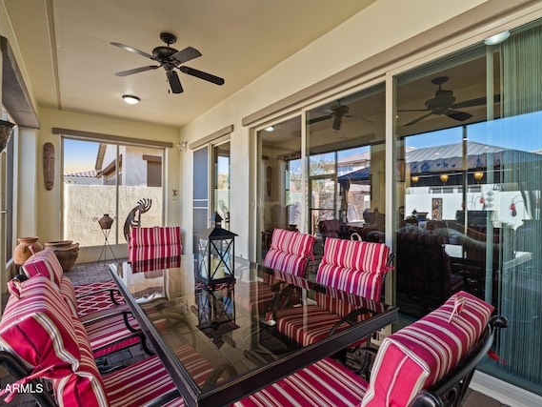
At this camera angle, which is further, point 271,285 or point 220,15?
point 220,15

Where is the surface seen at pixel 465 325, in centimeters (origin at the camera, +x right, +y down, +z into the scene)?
(51, 32, 73)

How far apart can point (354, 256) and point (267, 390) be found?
1.05 metres

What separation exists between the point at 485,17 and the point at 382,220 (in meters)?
1.63

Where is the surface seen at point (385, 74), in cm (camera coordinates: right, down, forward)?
(102, -114, 250)

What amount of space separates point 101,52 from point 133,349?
10.9 ft

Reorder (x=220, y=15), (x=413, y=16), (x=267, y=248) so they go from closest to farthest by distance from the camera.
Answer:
(x=413, y=16)
(x=220, y=15)
(x=267, y=248)

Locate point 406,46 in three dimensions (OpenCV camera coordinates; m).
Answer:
(1.08, -1.25, 2.24)

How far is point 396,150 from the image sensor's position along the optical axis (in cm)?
246

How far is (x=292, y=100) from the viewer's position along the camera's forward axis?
3408mm

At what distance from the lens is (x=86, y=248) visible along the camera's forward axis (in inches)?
236

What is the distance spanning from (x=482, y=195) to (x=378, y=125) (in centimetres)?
109

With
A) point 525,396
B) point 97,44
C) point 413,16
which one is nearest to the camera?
point 525,396

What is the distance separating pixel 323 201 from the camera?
332 centimetres

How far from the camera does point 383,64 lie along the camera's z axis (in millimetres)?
2412

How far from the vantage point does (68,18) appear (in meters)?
2.84

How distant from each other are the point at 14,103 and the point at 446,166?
5.31 meters

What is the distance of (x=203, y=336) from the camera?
131 cm

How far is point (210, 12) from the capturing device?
2706 mm

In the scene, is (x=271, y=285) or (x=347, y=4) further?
(x=347, y=4)

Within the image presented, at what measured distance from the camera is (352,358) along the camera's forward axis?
2.15 meters

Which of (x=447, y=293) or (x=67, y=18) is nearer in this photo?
(x=447, y=293)

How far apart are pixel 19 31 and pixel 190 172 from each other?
12.1 feet
